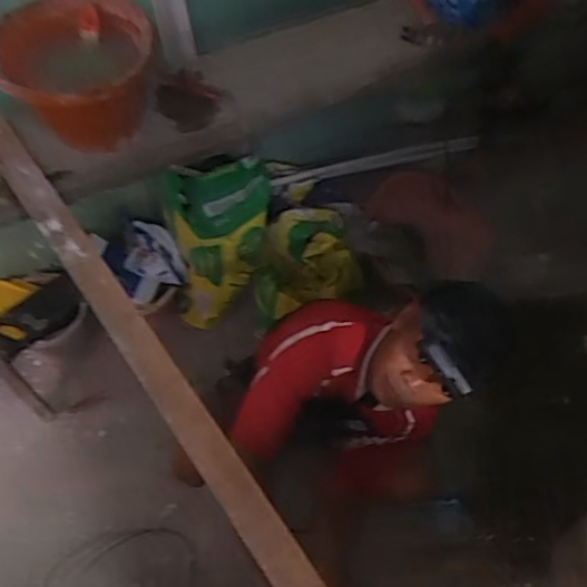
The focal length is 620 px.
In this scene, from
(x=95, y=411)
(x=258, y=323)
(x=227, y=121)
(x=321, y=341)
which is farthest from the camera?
(x=258, y=323)

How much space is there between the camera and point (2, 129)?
1124mm

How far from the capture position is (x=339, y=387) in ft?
3.677

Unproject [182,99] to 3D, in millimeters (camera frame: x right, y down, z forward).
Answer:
(-206, -356, 1228)

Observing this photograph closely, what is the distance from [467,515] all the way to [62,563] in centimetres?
100.7

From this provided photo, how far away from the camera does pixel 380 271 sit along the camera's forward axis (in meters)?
1.842

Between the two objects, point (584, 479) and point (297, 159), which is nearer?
point (584, 479)

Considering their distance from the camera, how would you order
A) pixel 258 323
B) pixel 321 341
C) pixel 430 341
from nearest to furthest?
pixel 430 341 → pixel 321 341 → pixel 258 323

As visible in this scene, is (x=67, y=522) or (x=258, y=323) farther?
(x=258, y=323)

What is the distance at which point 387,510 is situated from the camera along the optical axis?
1.391 meters

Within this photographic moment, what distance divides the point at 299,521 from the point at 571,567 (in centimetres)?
58.0

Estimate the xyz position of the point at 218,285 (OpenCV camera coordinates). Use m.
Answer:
(-0.206, -0.017, 1.756)

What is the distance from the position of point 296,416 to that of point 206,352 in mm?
784

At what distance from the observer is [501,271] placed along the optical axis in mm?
2096

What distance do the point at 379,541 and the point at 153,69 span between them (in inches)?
42.66

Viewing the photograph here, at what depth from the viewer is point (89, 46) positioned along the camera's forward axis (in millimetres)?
1157

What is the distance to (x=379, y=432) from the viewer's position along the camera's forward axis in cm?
121.8

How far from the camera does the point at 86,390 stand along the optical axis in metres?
1.825

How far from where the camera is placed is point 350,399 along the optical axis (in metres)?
1.161

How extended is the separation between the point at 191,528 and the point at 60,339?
0.617m

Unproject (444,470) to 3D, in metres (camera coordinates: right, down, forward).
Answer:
(0.372, 0.434, 1.465)

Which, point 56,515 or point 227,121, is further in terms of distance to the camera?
point 56,515

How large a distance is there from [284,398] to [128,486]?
2.449 feet
